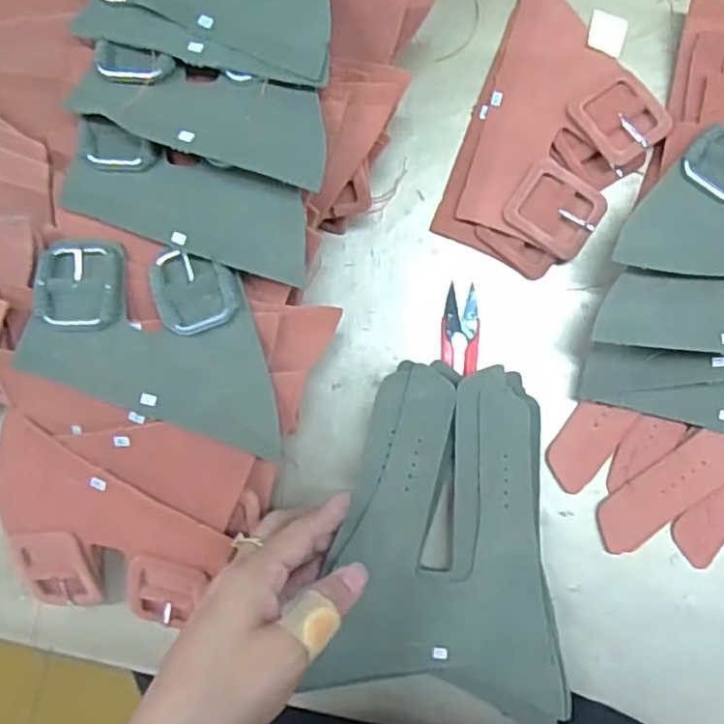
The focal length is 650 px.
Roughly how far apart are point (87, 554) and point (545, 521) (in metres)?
0.27

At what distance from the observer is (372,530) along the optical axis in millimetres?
380

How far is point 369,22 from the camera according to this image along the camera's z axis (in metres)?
0.33

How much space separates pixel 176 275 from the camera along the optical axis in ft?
1.15

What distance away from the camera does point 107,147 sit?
0.35 meters

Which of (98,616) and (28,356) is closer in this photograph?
(28,356)

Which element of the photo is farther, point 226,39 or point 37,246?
point 37,246

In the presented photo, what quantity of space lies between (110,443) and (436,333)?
19.3 cm

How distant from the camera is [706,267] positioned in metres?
0.33

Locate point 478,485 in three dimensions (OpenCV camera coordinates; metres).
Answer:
(0.068, 0.071, 0.376)

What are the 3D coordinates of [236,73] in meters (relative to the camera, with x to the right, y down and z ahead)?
(-0.064, -0.148, 0.332)

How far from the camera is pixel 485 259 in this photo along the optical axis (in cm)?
39.4

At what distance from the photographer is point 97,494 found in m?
0.38

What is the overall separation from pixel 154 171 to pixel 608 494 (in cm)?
31.3

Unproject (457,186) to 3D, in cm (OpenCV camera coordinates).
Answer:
(6.0, -10.9, 39.3)

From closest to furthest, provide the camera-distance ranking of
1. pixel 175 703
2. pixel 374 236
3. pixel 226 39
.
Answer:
pixel 175 703, pixel 226 39, pixel 374 236

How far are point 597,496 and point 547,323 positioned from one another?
0.11 m

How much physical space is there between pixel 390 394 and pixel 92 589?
206 mm

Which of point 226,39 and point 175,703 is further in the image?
point 226,39

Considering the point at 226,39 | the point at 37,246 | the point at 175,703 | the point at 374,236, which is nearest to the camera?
the point at 175,703

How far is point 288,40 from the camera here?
1.050ft

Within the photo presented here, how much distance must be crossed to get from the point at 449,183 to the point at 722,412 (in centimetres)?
21.0

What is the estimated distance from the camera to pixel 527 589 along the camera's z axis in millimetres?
370
